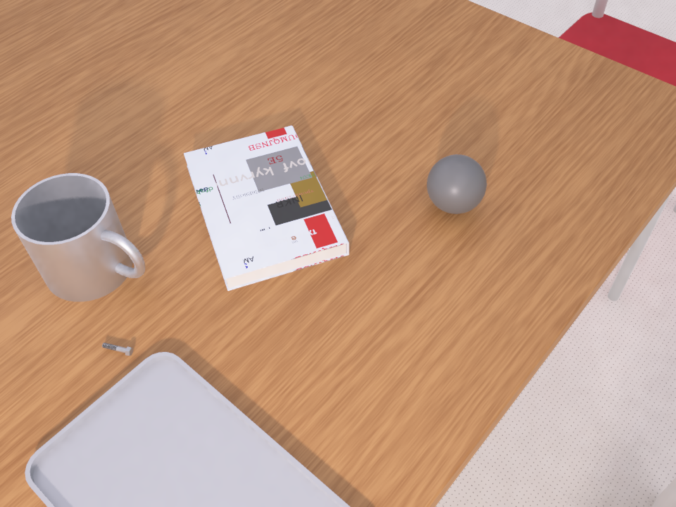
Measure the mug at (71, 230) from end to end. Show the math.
Physical size ≈ 12.4 cm
Edge pixels: (44, 179), (105, 294)
Size in the image = sqrt((105 - 44)^2 + (294 - 179)^2) = 130 px
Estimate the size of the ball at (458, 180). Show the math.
Physical size ≈ 6.0 cm
Edge pixels: (435, 205), (477, 162)
Size in the image = sqrt((477 - 435)^2 + (205 - 162)^2) = 60 px
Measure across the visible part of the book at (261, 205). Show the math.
Physical size ≈ 12.8 cm
Edge pixels: (205, 223), (321, 186)
Size in the image = sqrt((321 - 205)^2 + (223 - 186)^2) = 122 px
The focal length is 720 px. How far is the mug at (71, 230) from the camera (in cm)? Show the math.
Distance from the camera = focal length * physical size / size in the image = 720 * 12.4 / 130 = 68.7 cm
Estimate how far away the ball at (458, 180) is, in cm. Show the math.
Distance from the camera = focal length * physical size / size in the image = 720 * 6.0 / 60 = 72.0 cm
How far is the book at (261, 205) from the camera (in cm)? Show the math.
Distance from the camera = focal length * physical size / size in the image = 720 * 12.8 / 122 = 75.5 cm
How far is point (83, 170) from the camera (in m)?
0.815
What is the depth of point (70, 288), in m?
0.684
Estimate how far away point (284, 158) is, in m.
0.791
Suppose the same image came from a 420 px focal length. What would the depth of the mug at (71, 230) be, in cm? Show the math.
Distance from the camera = focal length * physical size / size in the image = 420 * 12.4 / 130 = 40.1 cm
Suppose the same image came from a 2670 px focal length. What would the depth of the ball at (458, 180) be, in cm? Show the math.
Distance from the camera = focal length * physical size / size in the image = 2670 * 6.0 / 60 = 267.0 cm
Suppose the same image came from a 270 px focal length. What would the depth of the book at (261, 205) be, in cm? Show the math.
Distance from the camera = focal length * physical size / size in the image = 270 * 12.8 / 122 = 28.3 cm
